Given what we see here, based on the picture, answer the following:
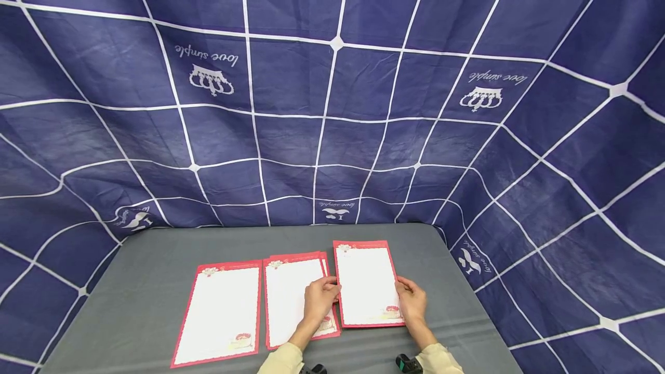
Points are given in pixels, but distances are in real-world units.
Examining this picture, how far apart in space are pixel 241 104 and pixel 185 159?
0.632 ft

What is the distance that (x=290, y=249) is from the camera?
2.450 ft

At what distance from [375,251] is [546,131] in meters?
0.513

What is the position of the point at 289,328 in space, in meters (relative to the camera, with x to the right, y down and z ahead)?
(-0.112, 0.370, 0.563)

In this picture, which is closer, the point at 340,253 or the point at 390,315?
the point at 390,315

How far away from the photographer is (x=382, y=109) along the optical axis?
540mm

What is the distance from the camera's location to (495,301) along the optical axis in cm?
62.6

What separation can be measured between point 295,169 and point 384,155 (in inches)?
9.41

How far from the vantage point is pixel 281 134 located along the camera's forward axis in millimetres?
555

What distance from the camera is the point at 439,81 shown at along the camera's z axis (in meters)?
0.546

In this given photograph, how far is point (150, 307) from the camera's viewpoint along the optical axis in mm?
559

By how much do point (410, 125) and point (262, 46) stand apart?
0.385 metres

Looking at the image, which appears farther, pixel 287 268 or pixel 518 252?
pixel 287 268

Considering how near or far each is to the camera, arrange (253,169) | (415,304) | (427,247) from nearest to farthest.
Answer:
(415,304), (253,169), (427,247)

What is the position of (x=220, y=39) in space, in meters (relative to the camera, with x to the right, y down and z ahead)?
(-0.192, -0.271, 0.395)

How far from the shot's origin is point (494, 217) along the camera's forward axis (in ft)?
2.005

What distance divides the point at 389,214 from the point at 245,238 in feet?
1.629

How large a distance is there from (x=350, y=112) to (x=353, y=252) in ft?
1.409

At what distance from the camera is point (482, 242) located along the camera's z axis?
0.660 m

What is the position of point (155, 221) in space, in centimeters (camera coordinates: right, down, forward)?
(-55.3, 11.7, 72.9)

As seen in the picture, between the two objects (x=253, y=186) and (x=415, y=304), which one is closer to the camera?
(x=415, y=304)

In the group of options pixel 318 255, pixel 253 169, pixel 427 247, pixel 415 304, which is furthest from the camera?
pixel 427 247

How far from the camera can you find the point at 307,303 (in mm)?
530
